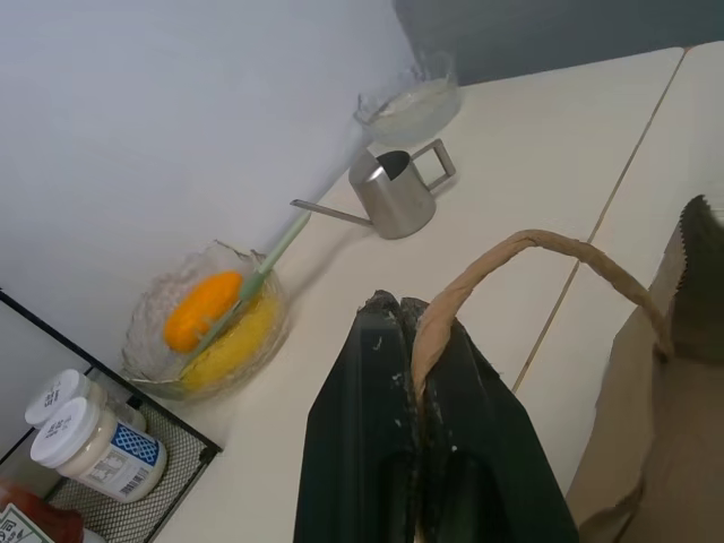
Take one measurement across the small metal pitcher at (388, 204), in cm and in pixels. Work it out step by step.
True size ≈ 9.9 cm
Opposite edges: (357, 159), (408, 234)
Size in the image = √((408 - 357)² + (234 - 159)²) = 91 px
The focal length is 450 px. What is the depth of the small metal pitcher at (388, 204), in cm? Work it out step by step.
Distance from the camera = focal length × true size / size in the image = 450 × 9.9 / 91 = 49.0 cm
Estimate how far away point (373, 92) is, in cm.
74.3
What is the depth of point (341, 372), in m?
0.066
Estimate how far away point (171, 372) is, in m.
0.488
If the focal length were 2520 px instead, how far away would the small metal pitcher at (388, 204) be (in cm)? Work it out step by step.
Distance from the camera = focal length × true size / size in the image = 2520 × 9.9 / 91 = 274.2 cm
